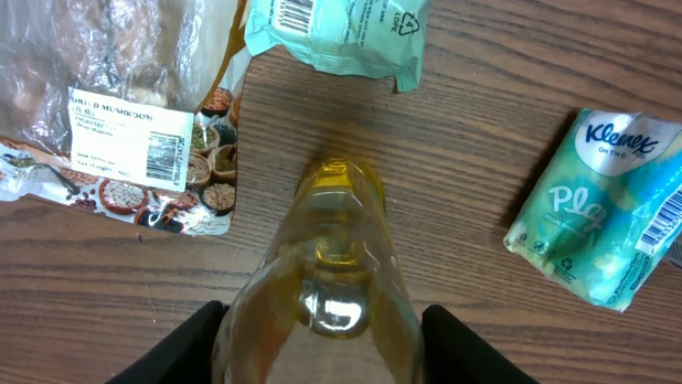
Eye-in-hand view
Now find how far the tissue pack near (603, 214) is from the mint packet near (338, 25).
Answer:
As the crow flies, the mint packet near (338, 25) to the tissue pack near (603, 214) is 13.2 centimetres.
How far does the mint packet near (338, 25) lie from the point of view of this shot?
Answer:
The z-distance from the camera to the mint packet near (338, 25) is 14.7 centimetres.
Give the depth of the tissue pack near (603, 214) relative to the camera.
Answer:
From the lens, the tissue pack near (603, 214) is about 14.4 centimetres away.
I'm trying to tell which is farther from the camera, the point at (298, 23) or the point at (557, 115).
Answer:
Between the point at (557, 115) and the point at (298, 23), the one that lies farther from the camera is the point at (557, 115).
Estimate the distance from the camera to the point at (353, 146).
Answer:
By my estimate, the point at (353, 146) is 18.0 centimetres from the camera.
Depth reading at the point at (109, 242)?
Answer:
The point at (109, 242) is at a depth of 19.9 centimetres.
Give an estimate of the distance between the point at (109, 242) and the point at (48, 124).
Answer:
The actual distance between the point at (109, 242) and the point at (48, 124) is close to 7.8 centimetres.
